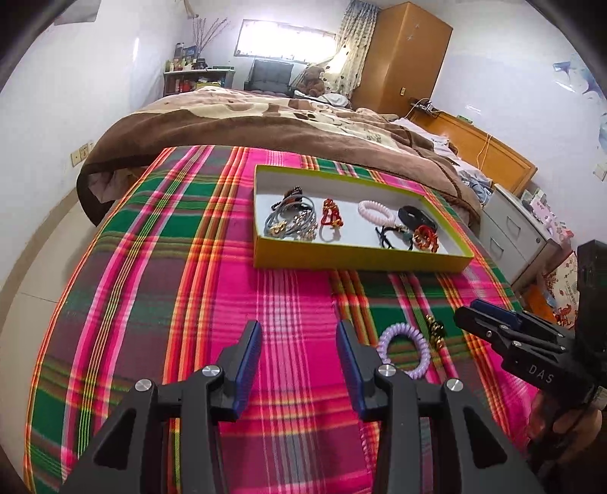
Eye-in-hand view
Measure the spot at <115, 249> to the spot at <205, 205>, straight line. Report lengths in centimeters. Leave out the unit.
11.5
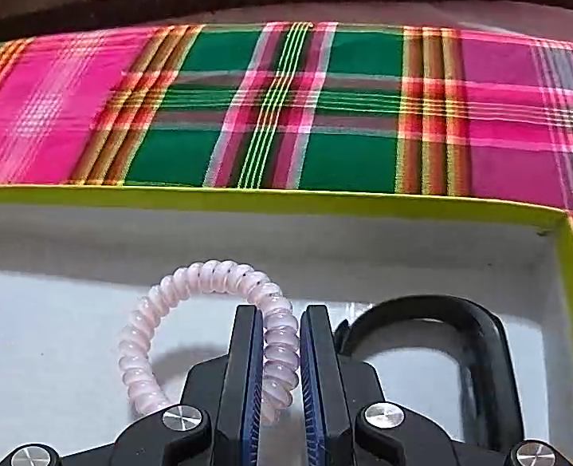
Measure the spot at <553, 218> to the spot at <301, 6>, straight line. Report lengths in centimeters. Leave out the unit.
42.8
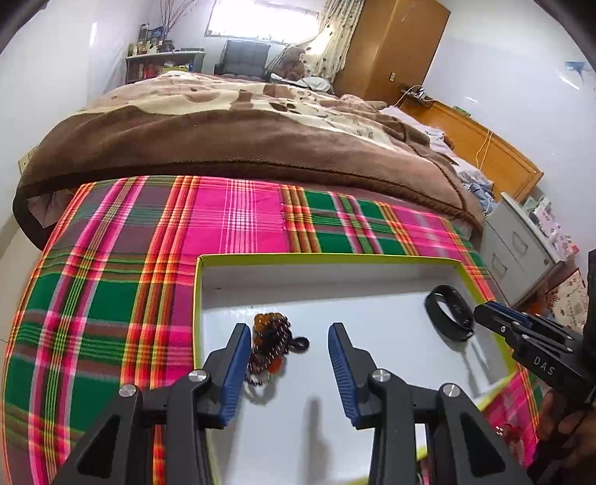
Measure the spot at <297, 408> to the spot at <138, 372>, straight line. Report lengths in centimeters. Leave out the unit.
10.1
